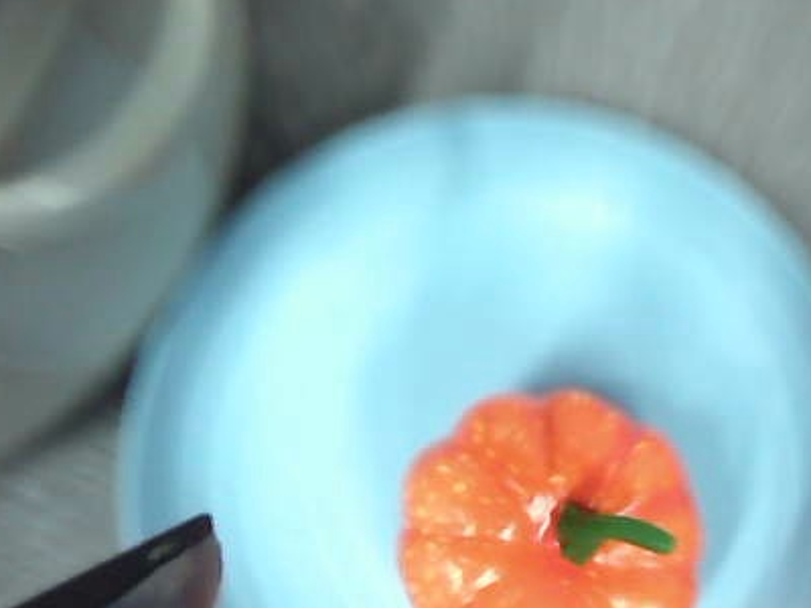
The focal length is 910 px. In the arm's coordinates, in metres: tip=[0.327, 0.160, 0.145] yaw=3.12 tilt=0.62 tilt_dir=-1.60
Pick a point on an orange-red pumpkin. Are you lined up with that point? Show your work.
Orange-red pumpkin: pixel (548, 546)
Going straight down, the gripper lands at: (536, 561)
Offset right in the picture ~ 0.002 m
Offset up in the picture ~ 0.003 m
Picture right, in the arm's axes = (cos(yaw), sin(yaw)) = (cos(3.12), sin(3.12)) = (-1.000, 0.022)
Picture up, in the arm's axes = (-sin(yaw), cos(yaw)) = (-0.022, -1.000)
Move = offset right * picture right + offset up * picture up = 0.002 * (-1.000, 0.022) + 0.003 * (-0.022, -1.000) = (-0.002, -0.003) m
Goal = tip + move = (0.327, 0.160) + (-0.002, -0.003) = (0.325, 0.157) m
Length of the move = sqrt((-0.002)**2 + (-0.003)**2) = 0.004 m
Lined up (within 0.02 m)? 0.004 < 0.02, so yes
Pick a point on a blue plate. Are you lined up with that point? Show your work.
Blue plate: pixel (327, 307)
Going straight down, the gripper lands at: (536, 561)
Offset right in the picture ~ -0.065 m
Offset up in the picture ~ 0.076 m
Picture right, in the arm's axes = (cos(yaw), sin(yaw)) = (cos(3.12), sin(3.12)) = (-1.000, 0.022)
Picture up, in the arm's axes = (-sin(yaw), cos(yaw)) = (-0.022, -1.000)
Move = offset right * picture right + offset up * picture up = -0.065 * (-1.000, 0.022) + 0.076 * (-0.022, -1.000) = (0.063, -0.077) m
Goal = tip + move = (0.327, 0.160) + (0.063, -0.077) = (0.390, 0.083) m
Length of the move = sqrt(0.063**2 + (-0.077)**2) = 0.099 m
Lined up (within 0.02 m)? 0.099 >= 0.02, so no
